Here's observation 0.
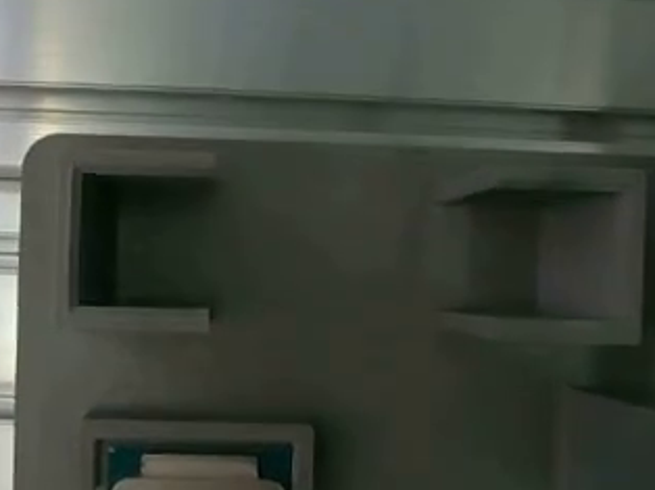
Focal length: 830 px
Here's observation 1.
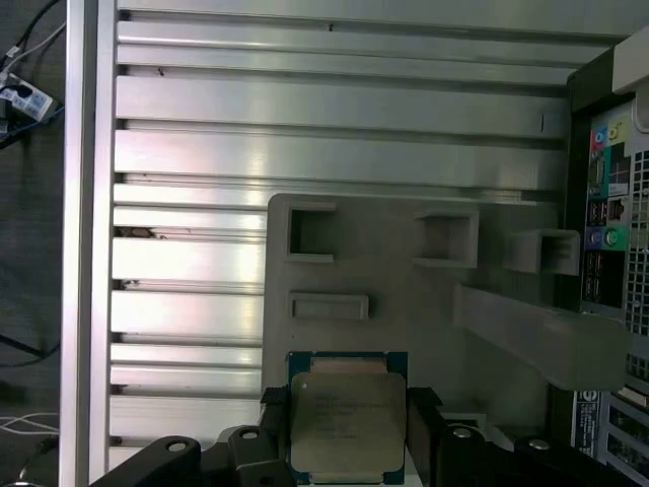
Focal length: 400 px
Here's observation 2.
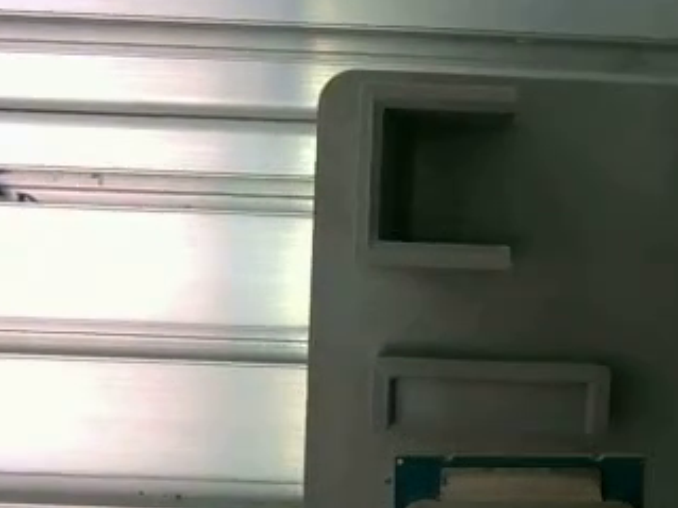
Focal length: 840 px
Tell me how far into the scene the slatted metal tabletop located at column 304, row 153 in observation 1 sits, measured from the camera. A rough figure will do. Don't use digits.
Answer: thirty centimetres
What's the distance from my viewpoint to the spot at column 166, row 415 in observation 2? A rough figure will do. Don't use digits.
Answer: twenty-three centimetres
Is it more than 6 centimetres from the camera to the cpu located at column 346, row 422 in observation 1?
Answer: yes
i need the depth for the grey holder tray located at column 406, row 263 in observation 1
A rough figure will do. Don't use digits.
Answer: thirty centimetres
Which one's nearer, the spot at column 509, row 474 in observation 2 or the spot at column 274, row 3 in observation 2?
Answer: the spot at column 509, row 474 in observation 2
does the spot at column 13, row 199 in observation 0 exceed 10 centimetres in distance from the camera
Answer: yes
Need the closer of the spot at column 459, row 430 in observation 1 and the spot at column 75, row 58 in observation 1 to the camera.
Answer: the spot at column 459, row 430 in observation 1
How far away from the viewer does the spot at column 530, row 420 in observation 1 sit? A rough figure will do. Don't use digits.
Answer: thirty centimetres
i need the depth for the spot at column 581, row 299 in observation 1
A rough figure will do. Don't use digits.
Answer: twenty-nine centimetres
